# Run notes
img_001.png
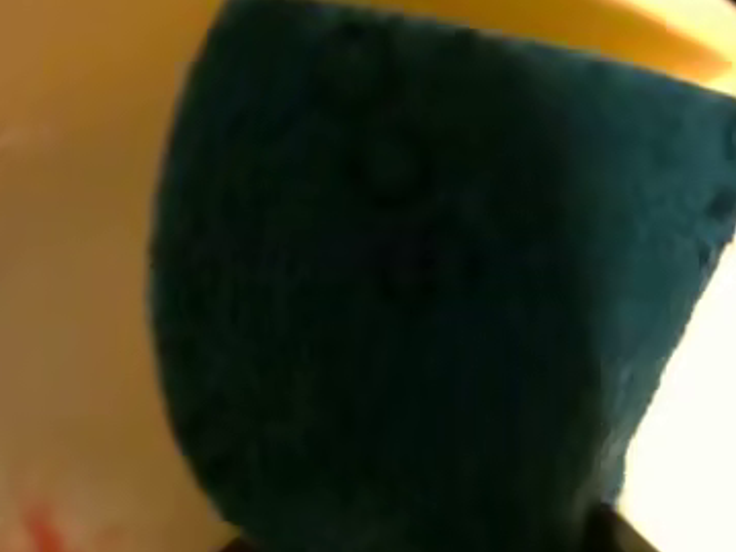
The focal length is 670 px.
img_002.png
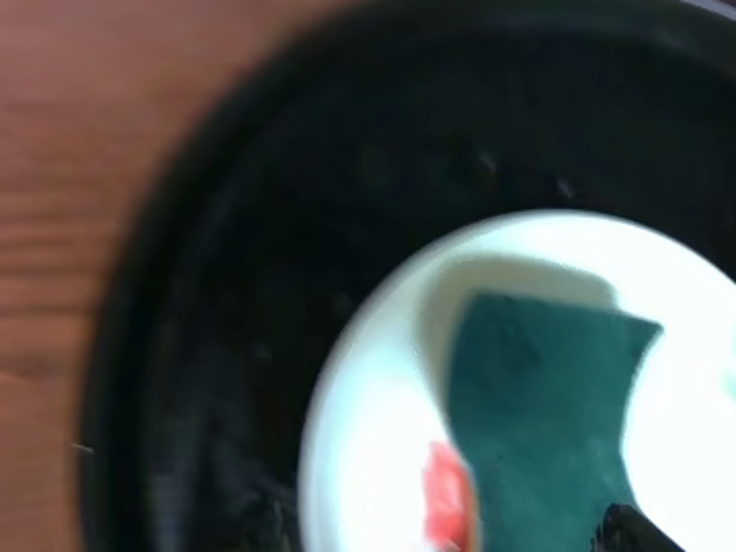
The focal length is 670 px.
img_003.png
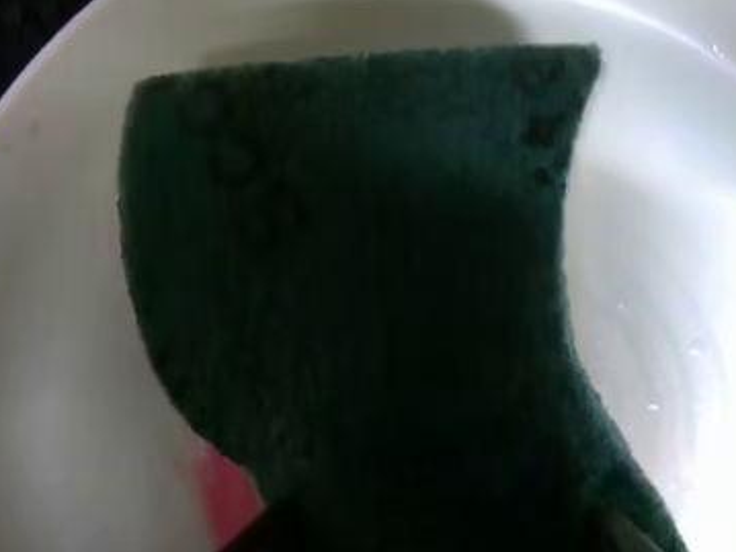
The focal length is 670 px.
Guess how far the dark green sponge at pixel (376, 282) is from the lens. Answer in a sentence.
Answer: The depth is 9.2 cm.
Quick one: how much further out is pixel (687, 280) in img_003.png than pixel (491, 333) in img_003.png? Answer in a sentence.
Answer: Pixel (687, 280) in img_003.png is farther by 2.8 cm.
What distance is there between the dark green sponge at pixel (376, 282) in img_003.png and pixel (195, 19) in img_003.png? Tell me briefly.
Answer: Just about 5.9 cm.
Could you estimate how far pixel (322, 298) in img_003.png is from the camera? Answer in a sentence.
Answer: I'd estimate 9.2 cm.
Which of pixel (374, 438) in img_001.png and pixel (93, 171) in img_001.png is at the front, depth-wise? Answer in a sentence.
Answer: Pixel (374, 438) in img_001.png is nearer the lens.
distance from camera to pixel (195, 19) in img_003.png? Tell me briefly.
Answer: Looks like 11.7 cm.
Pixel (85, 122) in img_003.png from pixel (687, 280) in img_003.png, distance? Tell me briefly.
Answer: About 11.0 cm.
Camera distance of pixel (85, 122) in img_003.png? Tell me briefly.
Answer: Roughly 11.8 cm.
